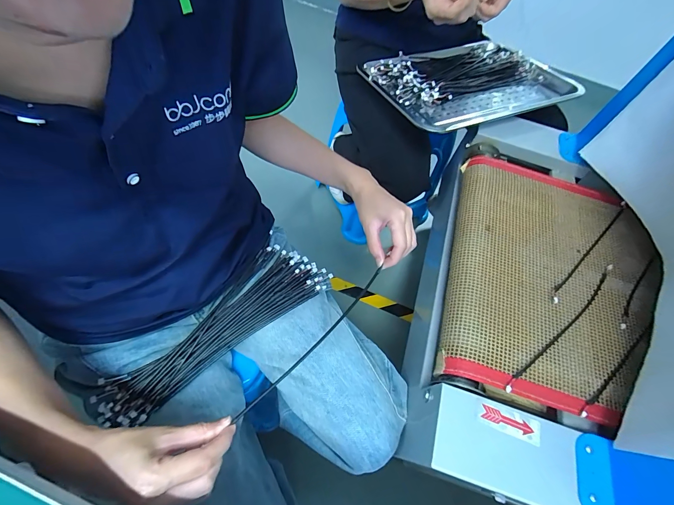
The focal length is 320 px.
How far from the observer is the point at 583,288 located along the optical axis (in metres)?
0.462

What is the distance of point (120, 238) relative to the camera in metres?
0.285

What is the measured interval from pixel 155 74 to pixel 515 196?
0.546 meters

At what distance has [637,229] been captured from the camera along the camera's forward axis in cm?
51.0

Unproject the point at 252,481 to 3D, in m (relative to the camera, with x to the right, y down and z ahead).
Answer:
(-0.108, 0.296, 0.407)

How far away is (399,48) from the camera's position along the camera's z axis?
712 millimetres

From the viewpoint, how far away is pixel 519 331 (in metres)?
0.412

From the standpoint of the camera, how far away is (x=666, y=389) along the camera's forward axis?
1.377 ft

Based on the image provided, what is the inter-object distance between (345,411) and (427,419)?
121mm

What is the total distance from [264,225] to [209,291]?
13.7cm

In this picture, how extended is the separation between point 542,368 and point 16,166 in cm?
54.4

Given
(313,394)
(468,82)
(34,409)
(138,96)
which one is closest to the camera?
(138,96)

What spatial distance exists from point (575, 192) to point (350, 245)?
70.4 centimetres

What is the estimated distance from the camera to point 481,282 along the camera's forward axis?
0.447 metres

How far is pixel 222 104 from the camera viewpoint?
294 millimetres

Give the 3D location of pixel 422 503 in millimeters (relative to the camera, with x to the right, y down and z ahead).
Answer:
(243, 713, 896)

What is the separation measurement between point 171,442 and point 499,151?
2.155 ft

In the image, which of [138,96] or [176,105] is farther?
[176,105]

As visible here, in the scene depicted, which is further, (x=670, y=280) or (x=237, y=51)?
(x=670, y=280)

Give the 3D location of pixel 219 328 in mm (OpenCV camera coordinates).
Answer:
(-154, 99, 414)

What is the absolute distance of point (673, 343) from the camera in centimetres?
40.4

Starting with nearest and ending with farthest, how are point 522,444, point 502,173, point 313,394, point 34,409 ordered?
1. point 34,409
2. point 522,444
3. point 313,394
4. point 502,173

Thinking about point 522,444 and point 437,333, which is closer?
point 522,444
